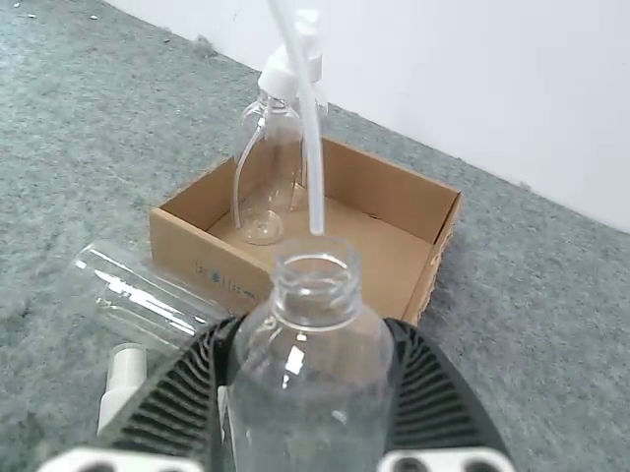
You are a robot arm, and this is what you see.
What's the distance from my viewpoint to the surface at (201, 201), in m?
0.317m
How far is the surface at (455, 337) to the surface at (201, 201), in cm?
20.1cm
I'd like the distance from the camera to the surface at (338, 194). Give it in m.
0.390m
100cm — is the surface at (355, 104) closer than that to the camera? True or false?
true
